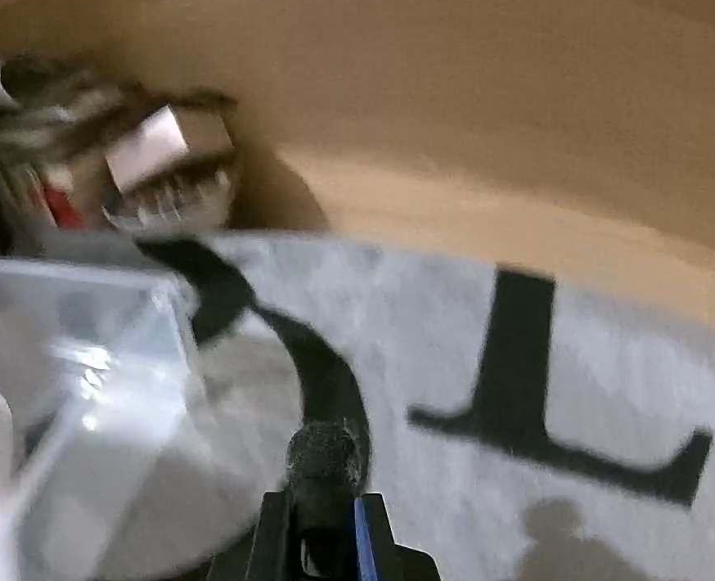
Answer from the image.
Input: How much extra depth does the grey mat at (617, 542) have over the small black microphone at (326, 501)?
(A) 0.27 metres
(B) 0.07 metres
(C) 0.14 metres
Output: (B)
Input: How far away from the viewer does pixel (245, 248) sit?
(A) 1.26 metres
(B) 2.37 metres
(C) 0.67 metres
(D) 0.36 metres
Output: (D)
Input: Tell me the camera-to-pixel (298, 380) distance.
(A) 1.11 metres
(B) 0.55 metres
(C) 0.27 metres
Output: (C)
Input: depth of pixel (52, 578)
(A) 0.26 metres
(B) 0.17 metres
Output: (B)
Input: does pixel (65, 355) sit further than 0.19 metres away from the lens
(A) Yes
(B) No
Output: (A)
